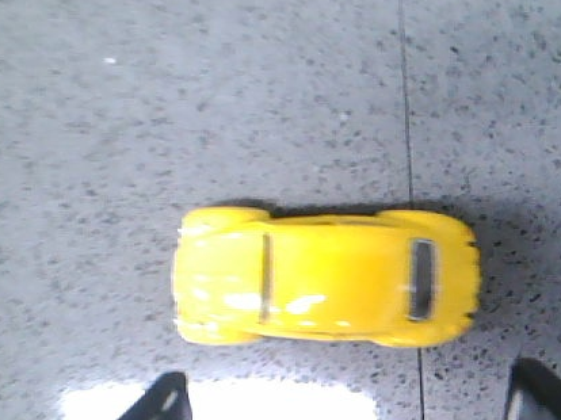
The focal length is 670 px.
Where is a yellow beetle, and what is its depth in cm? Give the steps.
Pixel: (388, 277)
Edges: (173, 275), (478, 279)
Span in the image = √((478 - 173)² + (279 - 275)²) = 305 px
True span ≈ 10.1 cm
Distance from the camera = focal length · true span / span in the image = 670 · 10.1 / 305 = 22.2 cm
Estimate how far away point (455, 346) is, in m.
0.24
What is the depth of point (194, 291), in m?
0.21
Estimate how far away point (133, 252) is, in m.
0.25
